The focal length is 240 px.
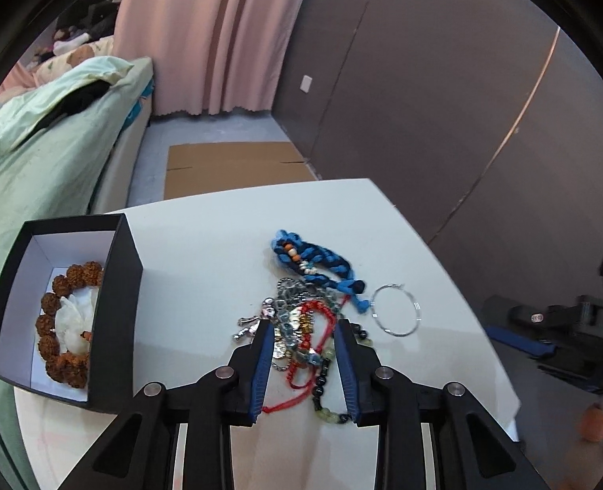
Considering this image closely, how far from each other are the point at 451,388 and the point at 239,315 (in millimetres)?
141

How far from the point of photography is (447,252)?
0.57 meters

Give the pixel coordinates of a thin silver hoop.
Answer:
[396,311]

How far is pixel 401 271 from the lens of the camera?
0.756 feet

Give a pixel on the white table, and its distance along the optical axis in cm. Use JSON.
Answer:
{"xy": [206, 241], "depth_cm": 19.7}

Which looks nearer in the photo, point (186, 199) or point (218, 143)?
point (186, 199)

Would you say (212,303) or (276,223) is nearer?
(212,303)

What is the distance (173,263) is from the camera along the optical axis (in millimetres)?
176

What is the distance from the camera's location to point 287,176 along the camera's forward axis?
1081 millimetres

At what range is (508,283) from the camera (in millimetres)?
406

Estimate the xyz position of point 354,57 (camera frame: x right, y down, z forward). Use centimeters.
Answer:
(20.5, -75.0, 74.3)

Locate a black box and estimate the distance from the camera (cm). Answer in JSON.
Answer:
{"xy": [118, 289], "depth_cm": 11.3}

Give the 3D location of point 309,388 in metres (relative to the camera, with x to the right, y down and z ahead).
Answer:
(0.005, 0.094, 0.140)

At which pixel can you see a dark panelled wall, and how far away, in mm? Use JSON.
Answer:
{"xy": [419, 107], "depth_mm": 565}

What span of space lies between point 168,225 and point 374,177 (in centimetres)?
73.3

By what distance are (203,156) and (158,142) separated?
0.33m

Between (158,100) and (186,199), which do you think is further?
(158,100)

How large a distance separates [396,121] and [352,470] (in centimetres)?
81.3

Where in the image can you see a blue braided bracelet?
(312, 265)

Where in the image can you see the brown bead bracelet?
[57, 317]

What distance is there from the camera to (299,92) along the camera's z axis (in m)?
1.16

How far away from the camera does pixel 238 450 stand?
4.03 inches

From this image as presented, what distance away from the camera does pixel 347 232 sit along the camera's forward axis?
247 mm
